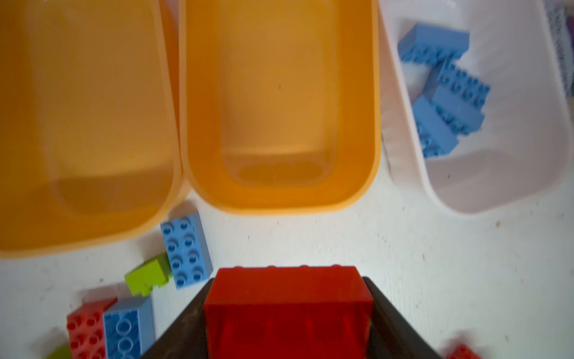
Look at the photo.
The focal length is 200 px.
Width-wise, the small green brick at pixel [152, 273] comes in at 2 cm.
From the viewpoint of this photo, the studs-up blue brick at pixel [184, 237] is 20 cm away.
